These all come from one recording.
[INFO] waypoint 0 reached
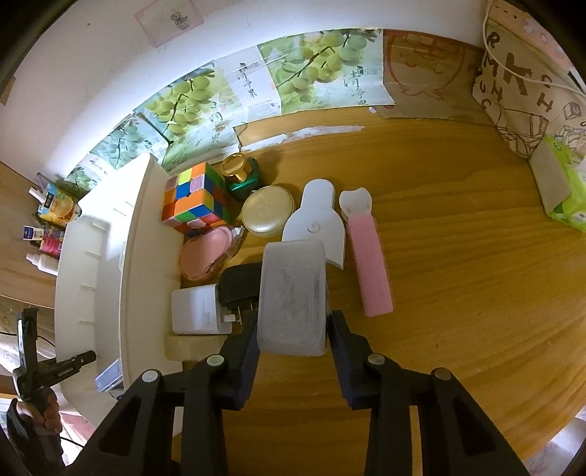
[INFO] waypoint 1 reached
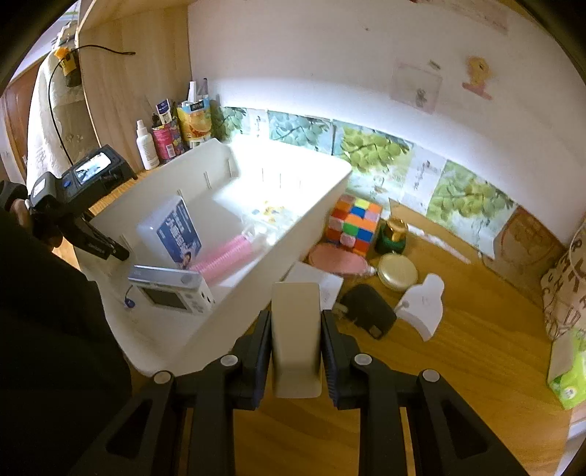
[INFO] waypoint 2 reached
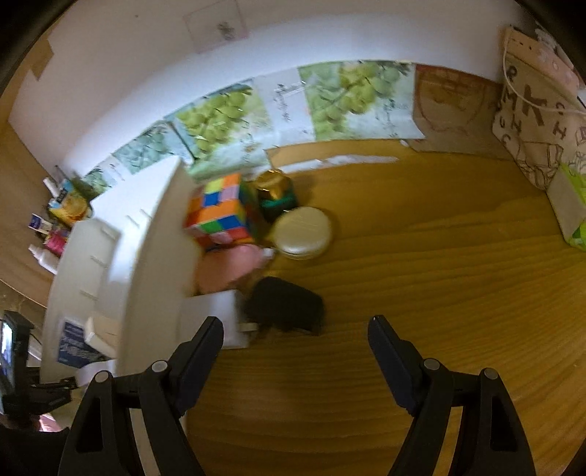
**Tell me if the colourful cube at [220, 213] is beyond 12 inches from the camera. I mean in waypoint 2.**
No

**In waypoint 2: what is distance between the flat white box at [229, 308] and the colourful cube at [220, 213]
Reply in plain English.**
Roughly 3.2 inches.

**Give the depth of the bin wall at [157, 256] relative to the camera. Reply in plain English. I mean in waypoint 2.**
It's about 6.2 inches away.

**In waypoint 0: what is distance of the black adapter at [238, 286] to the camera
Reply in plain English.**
Around 7.5 inches.

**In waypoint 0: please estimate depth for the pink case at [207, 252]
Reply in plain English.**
Around 8.6 inches.

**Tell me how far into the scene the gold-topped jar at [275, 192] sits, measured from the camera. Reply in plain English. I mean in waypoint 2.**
8.2 inches from the camera.

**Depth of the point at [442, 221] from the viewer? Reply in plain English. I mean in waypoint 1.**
Its depth is about 13.6 inches.

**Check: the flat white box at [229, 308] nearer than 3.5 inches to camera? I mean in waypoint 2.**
No

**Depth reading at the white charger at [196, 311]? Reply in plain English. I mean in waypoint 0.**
It's about 7.5 inches away.

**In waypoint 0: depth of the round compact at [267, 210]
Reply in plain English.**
It's about 8.4 inches away.

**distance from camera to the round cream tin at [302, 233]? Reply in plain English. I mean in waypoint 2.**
Looks like 7.8 inches.

